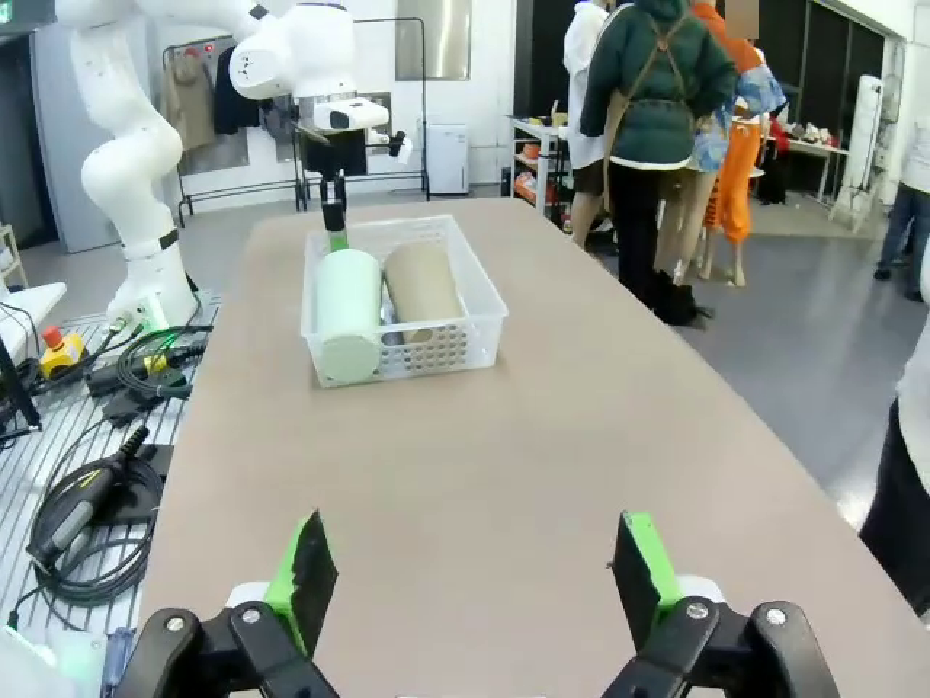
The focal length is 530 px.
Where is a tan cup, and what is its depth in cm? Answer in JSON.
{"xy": [417, 272], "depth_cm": 58.8}
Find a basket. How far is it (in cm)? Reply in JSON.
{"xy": [462, 342], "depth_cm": 55.2}
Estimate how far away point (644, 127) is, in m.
1.76
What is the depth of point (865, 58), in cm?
360.9
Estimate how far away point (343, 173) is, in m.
0.64
